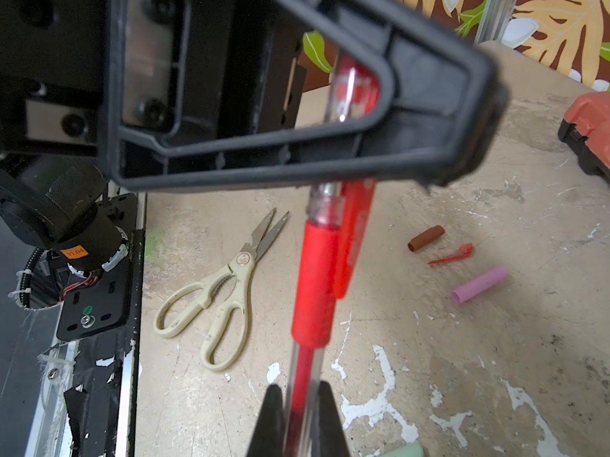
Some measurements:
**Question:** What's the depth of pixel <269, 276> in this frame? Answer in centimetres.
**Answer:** It's about 33.2 centimetres away.

